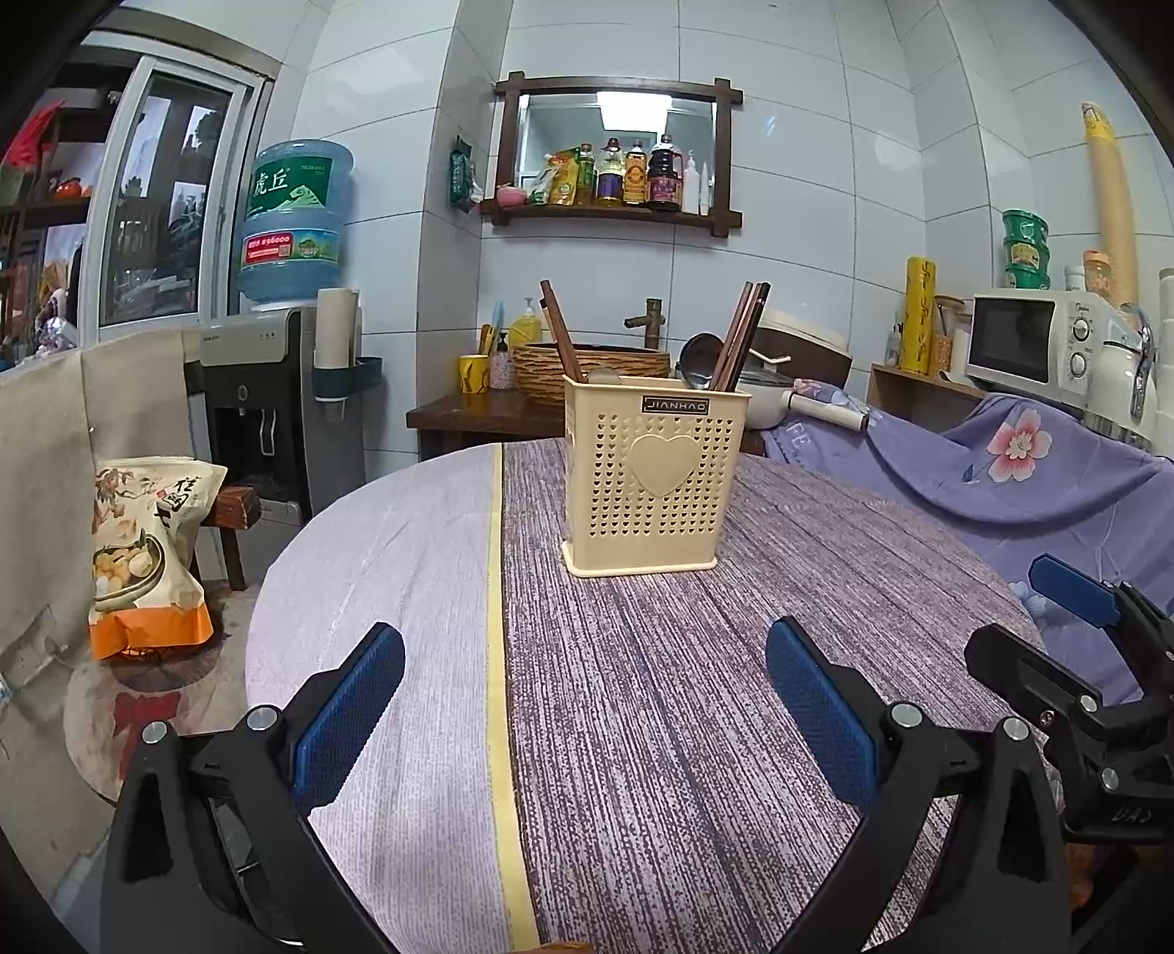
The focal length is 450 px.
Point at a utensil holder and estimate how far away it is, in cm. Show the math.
Location: (652, 478)
Endpoints: (565, 476), (732, 477)
Span in pixels = sqrt((732 - 565)**2 + (477 - 476)**2) = 167 px
Physical span ~ 13.5 cm
Distance from the camera = focal length * physical span / span in pixels = 450 * 13.5 / 167 = 36.4 cm
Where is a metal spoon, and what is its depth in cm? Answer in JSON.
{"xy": [700, 360], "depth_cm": 37.4}
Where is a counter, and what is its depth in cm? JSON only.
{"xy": [660, 734], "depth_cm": 21.3}
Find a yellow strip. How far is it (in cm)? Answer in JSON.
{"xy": [499, 624], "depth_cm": 29.6}
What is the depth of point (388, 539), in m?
0.395
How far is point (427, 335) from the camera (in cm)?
101.7
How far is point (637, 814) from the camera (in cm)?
16.5
